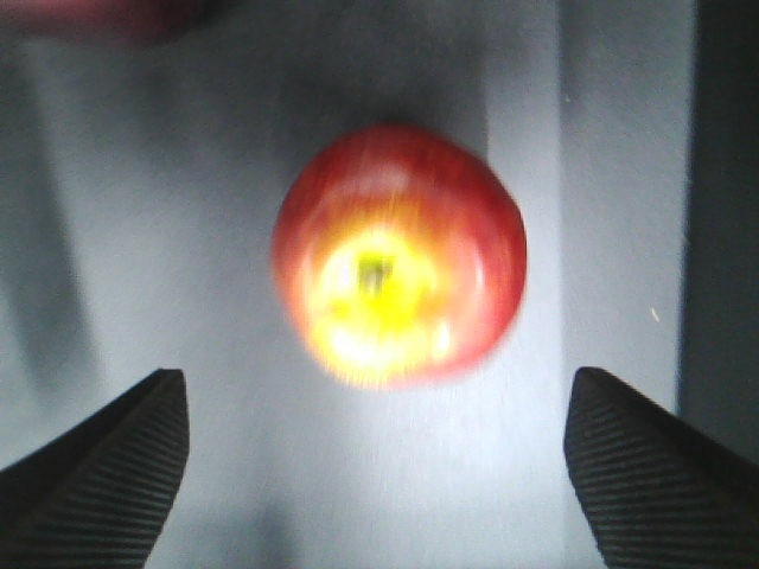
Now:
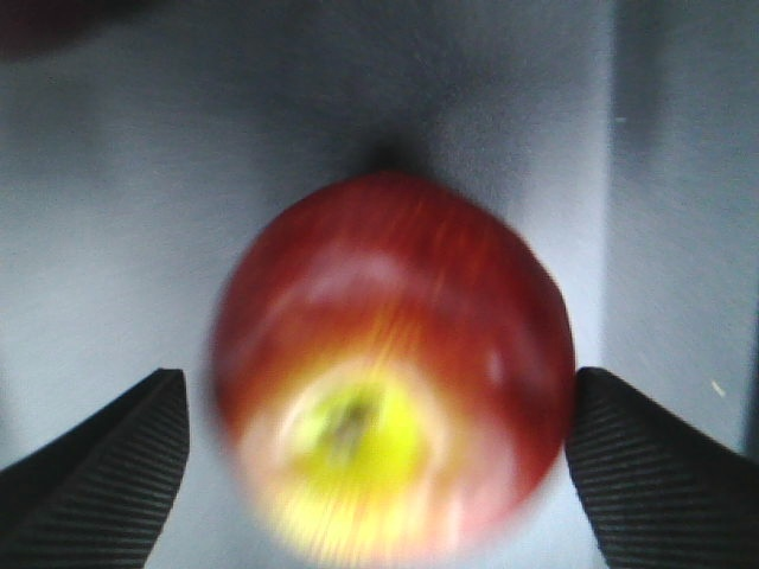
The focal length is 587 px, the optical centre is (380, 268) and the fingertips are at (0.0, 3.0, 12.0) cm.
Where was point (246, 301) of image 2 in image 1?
[301, 198]
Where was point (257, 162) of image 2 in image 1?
[296, 133]
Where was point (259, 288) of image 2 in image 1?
[310, 189]
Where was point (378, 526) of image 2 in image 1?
[394, 348]
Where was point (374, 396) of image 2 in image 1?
[389, 256]
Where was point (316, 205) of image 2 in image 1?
[346, 141]
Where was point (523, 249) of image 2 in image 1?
[487, 170]
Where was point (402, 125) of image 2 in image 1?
[404, 104]
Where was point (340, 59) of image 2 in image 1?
[359, 55]
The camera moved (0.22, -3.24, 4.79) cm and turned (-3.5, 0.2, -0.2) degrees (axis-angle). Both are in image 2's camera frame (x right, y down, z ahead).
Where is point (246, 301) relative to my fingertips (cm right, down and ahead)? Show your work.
Same point in image 1: (301, 198)
Lens distortion: small
Without the rotation = (301, 198) rotated by (3.5, -0.2, 0.2) degrees = (298, 161)
Parallax in y = 161 - 301 = -140 px
Pixels from centre = 161 - 268 = -107 px
Depth = (focal length × move down - pixels from centre × move ahead) / parallax = (587 × (-3.24) - (-107) × 4.79) / (-140) = (-1901.88 - (-512.53)) / (-140) = -1389.35 / (-140) = 9.9 cm
Right of the camera = (x - centre x) × depth / focal length = (246 - 380) × 9.9 / 587 = -2.3 cm
Down from the camera = (y - centre y) × depth / focal length = (301 - 268) × 9.9 / 587 = 0.6 cm
Offset = (right, down, depth) - fingertips = (-2.3, 0.6, 9.9) - (0.0, 3.0, 12.0) = (-2.3, -2.4, -2.1) cm
If I closed now, would that point be between the fingertips? no
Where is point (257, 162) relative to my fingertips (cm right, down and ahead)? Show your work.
Same point in image 1: (296, 133)
Lens distortion: small
Without the rotation = (296, 133) rotated by (3.5, -0.2, 0.2) degrees = (293, 94)
Parallax in y = 94 - 162 = -68 px
Pixels from centre = 94 - 268 = -174 px
Depth = (focal length × move down - pixels from centre × move ahead) / parallax = (587 × (-3.24) - (-174) × 4.79) / (-68) = (-1901.88 - (-833.46)) / (-68) = -1068.42 / (-68) = 15.7 cm
Right of the camera = (x - centre x) × depth / focal length = (257 - 380) × 15.7 / 587 = -3.3 cm
Down from the camera = (y - centre y) × depth / focal length = (162 - 268) × 15.7 / 587 = -2.8 cm
Offset = (right, down, depth) - fingertips = (-3.3, -2.8, 15.7) - (0.0, 3.0, 12.0) = (-3.3, -5.8, 3.7) cm
If I closed now, would that point be between the fingertips? no
